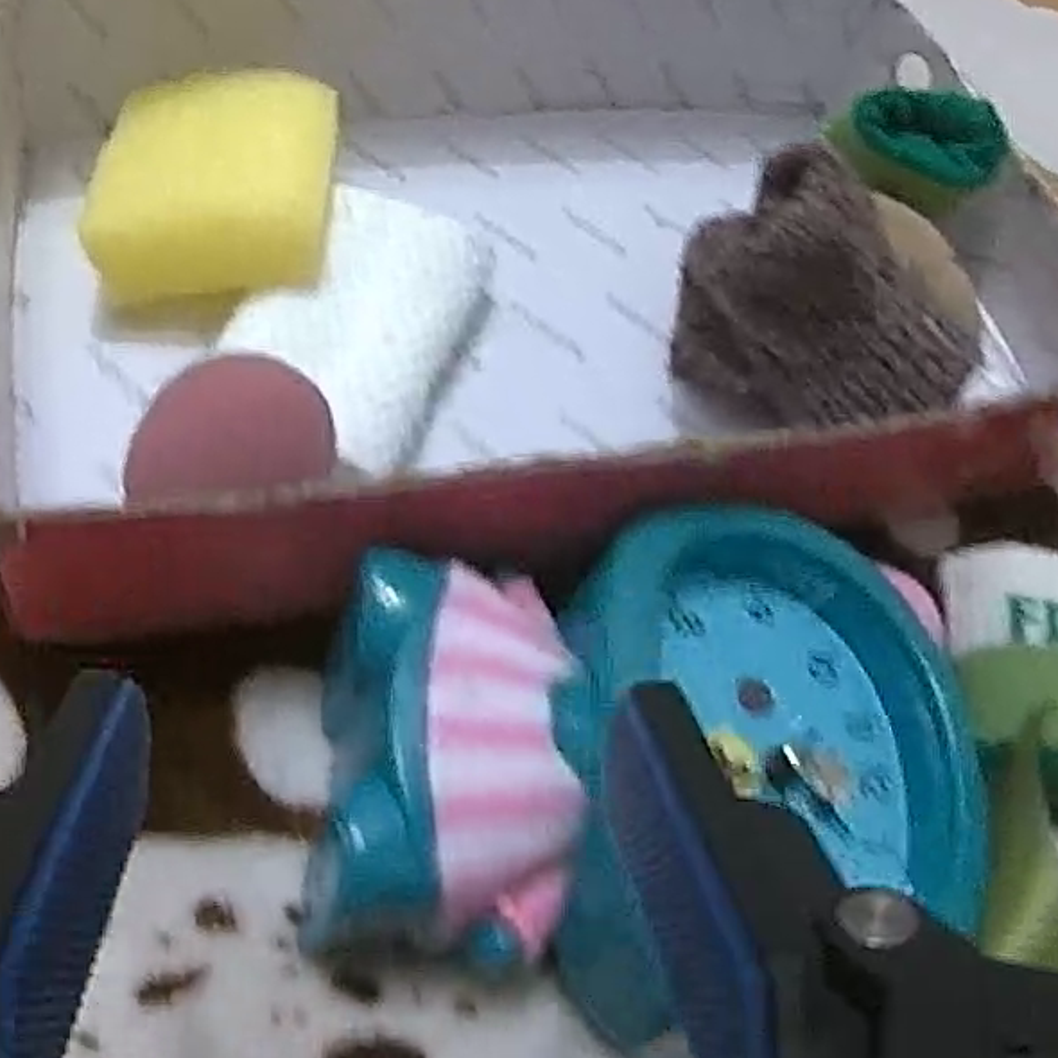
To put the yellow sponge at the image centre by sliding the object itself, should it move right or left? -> right
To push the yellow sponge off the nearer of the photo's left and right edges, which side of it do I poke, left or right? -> right
